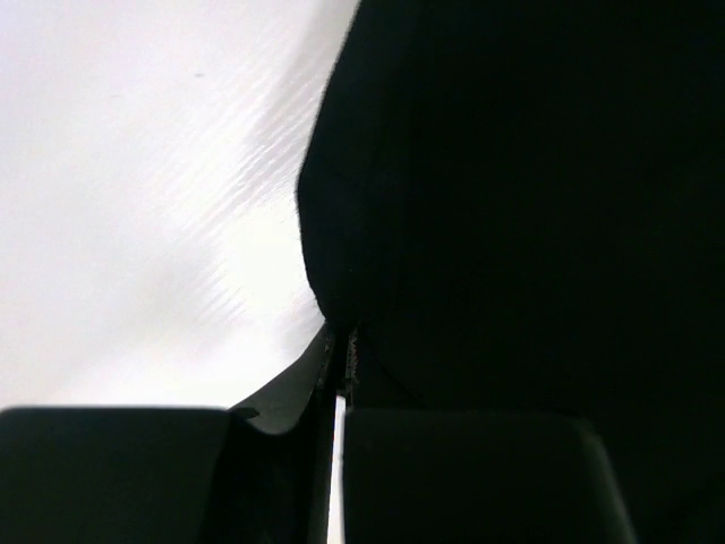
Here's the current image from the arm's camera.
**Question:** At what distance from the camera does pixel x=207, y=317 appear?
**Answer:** 212 mm

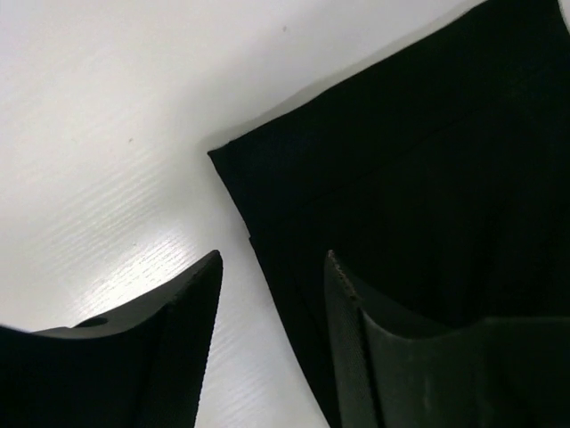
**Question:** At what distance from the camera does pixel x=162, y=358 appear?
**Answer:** 78 mm

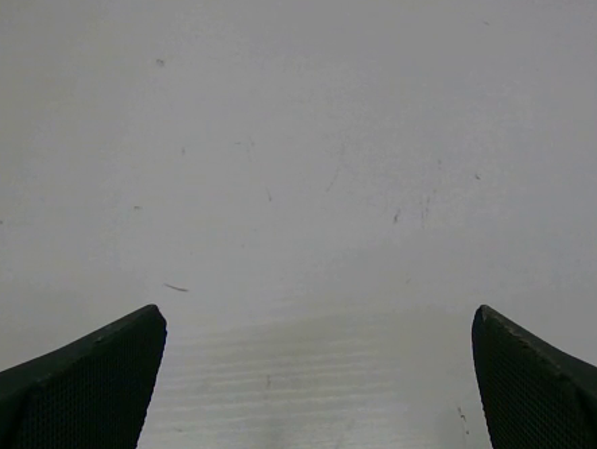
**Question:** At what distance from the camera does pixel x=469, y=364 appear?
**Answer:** 218 mm

